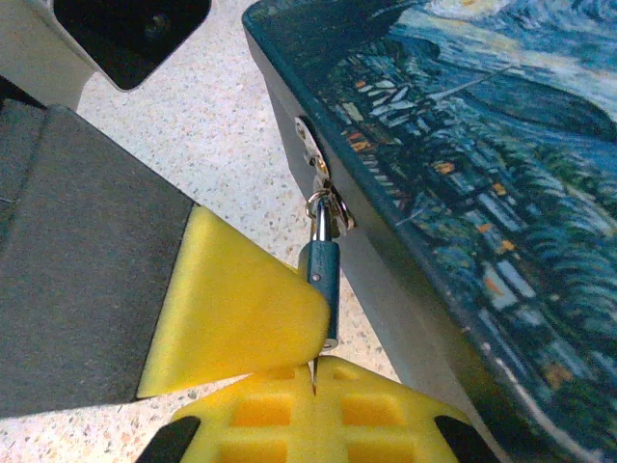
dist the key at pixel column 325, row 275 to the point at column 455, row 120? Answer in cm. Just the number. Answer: 4.5
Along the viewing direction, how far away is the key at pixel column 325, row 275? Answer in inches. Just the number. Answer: 3.6
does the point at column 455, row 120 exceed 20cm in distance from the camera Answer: No.
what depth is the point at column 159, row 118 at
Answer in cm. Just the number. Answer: 32.2
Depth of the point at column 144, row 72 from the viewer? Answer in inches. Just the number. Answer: 4.7
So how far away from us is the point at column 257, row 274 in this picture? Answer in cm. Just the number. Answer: 7.3
